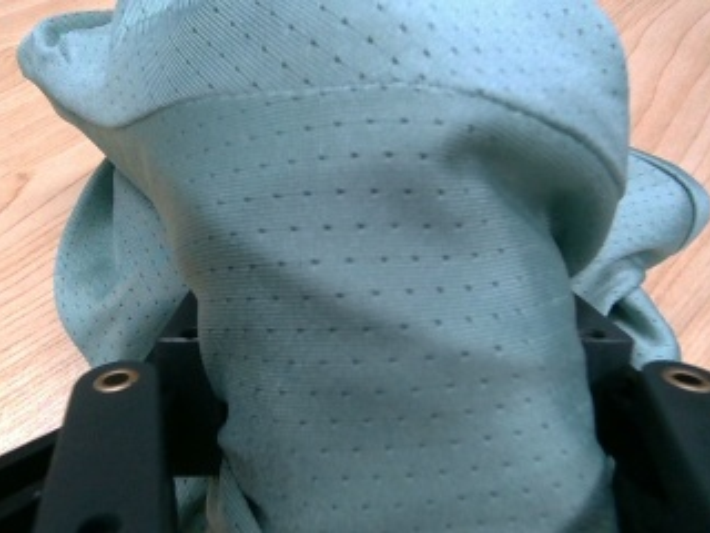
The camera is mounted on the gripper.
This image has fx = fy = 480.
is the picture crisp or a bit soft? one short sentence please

it's a bit soft and low-res, but you can still make out the details.

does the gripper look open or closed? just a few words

open, fingers well apart

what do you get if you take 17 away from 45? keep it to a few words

it's 28

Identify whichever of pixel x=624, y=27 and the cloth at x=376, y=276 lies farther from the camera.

Pixel x=624, y=27 sits farther back.

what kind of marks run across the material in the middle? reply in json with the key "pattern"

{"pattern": "rows of small dark holes"}

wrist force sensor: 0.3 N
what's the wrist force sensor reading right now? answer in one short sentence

the wrist force sensor reads 0.3 N.

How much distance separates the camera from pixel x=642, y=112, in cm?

20.9 cm from the camera.

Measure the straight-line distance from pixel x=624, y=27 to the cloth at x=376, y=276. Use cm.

I get 25.5 cm.

